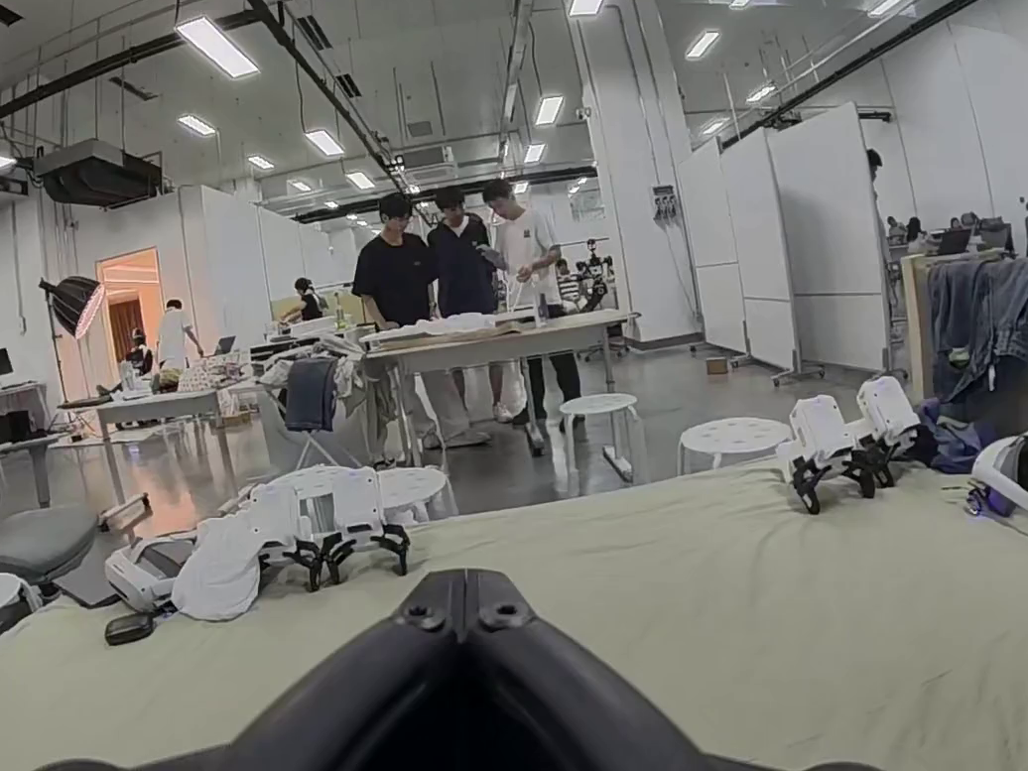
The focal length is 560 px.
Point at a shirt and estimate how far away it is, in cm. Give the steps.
Location: (391, 272)
Edges: (355, 272), (429, 283)
Apparent span = √((429 − 355)² + (283 − 272)²) = 75 px
Physical span ≈ 51.1 cm
Depth = focal length × physical span / apparent span = 560 × 51.1 / 75 = 381.5 cm
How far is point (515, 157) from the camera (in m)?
7.807
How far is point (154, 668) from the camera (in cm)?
64.3
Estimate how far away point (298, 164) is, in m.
7.881
